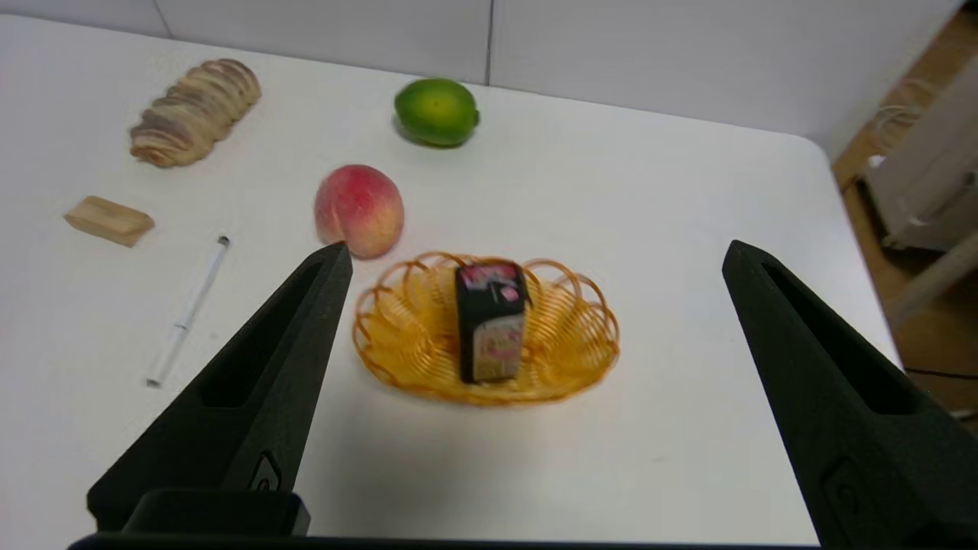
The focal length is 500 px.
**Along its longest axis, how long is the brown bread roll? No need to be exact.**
0.14 metres.

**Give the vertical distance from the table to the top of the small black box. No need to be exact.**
0.10 metres.

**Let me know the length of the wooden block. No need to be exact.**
0.07 metres.

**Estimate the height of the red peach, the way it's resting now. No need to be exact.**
0.08 metres.

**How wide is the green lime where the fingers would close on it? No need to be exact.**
0.08 metres.

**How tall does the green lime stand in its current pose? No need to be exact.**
0.07 metres.

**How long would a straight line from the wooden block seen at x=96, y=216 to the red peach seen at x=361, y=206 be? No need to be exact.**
0.24 metres.

